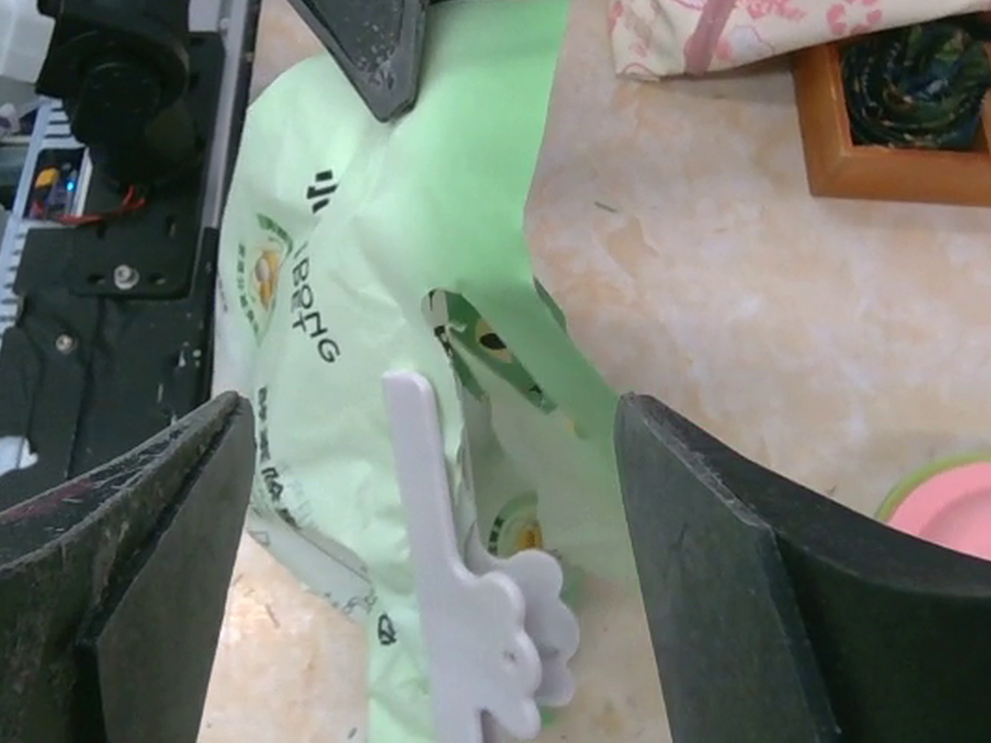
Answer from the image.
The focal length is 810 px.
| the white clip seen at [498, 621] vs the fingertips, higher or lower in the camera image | lower |
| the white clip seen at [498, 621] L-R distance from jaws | 0.5 inches right |
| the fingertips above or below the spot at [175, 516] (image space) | above |
